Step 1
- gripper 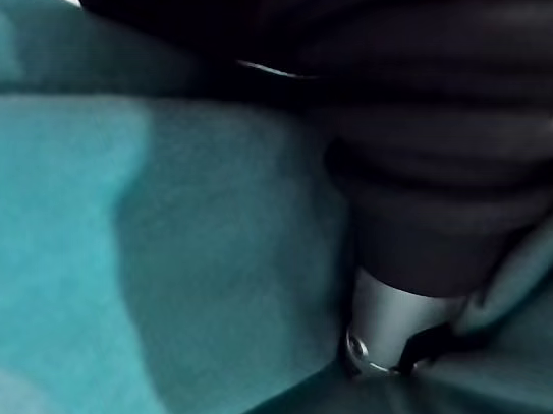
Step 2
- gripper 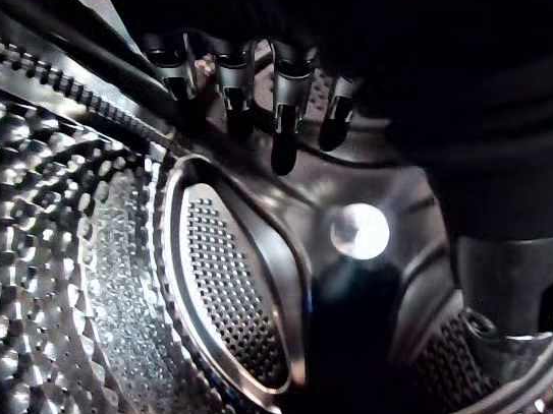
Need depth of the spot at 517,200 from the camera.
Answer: 6.4 centimeters
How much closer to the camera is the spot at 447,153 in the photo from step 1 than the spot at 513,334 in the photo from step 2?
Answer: 2.1 centimeters
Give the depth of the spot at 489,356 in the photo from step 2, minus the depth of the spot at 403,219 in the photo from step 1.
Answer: 2.2 centimeters
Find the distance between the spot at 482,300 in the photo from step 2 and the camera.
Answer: 7.4 centimeters
